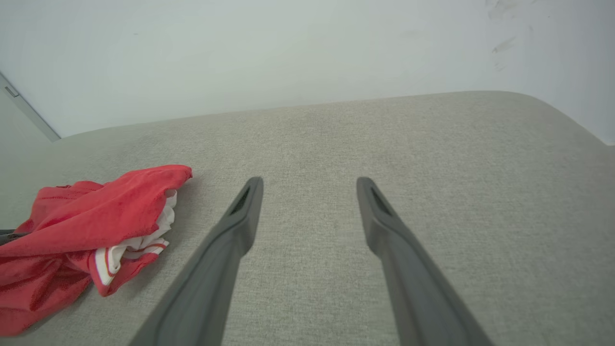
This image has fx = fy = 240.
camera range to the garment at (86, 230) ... 193 mm.
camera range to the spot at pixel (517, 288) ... 167 mm.
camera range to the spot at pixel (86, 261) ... 196 mm.
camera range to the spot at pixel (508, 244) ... 192 mm.
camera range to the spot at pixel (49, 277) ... 192 mm.
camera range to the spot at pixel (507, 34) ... 487 mm.
